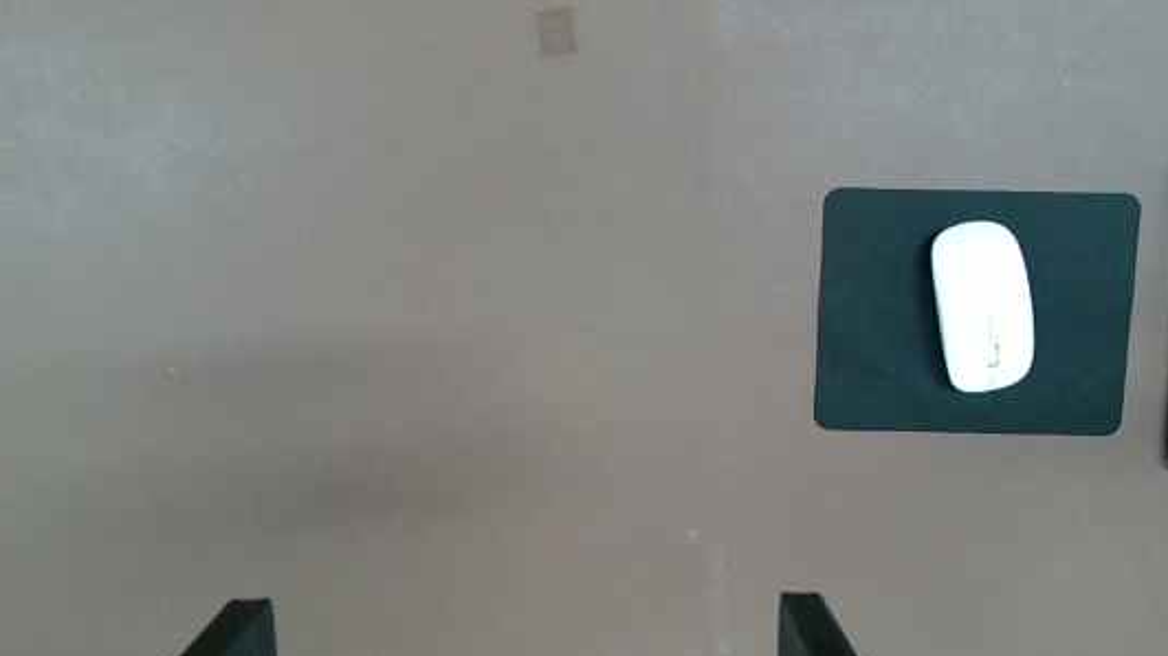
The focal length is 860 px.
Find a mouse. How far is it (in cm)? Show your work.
Location: (977, 256)
Opposite edges: (972, 220), (996, 388)
Size in pixels = √((996 − 972)² + (388 − 220)²) = 170 px
Physical size ≈ 11.0 cm
Depth = focal length × physical size ÷ size in pixels = 860 × 11.0 ÷ 170 = 55.6 cm
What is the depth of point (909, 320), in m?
0.57
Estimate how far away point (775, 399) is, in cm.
57.8
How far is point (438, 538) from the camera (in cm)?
59.7
